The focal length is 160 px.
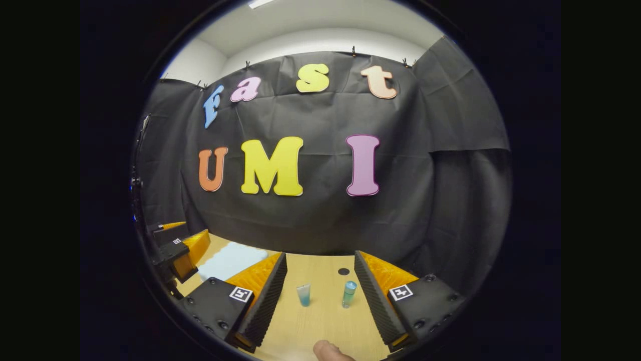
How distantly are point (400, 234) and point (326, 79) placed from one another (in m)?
1.06

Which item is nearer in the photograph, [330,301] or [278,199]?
[330,301]

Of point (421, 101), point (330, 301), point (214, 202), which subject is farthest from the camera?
point (214, 202)

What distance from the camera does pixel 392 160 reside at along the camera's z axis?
0.75m

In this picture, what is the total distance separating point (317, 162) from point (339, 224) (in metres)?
0.37

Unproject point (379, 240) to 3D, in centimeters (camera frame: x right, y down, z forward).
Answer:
(32.7, 27.6, 81.5)

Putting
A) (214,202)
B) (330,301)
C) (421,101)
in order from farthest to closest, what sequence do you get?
(214,202) > (421,101) > (330,301)

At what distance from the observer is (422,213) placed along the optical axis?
77.5 centimetres

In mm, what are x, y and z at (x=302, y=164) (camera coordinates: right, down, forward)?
(-78, -173, 789)

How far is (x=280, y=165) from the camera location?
80.0cm

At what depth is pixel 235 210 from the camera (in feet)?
2.99

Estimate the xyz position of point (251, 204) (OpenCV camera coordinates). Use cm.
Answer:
(-38.2, 5.8, 87.2)

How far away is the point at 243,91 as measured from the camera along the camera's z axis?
2.531ft

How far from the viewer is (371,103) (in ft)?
2.29

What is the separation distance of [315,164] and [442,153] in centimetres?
71.3

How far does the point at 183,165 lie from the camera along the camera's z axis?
0.94 metres

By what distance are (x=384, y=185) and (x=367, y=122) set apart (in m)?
0.37

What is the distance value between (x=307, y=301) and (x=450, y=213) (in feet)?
2.65

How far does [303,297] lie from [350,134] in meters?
0.80

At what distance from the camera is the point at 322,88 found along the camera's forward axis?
721mm

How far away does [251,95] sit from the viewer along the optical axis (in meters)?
0.77

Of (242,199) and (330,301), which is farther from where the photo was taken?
(242,199)
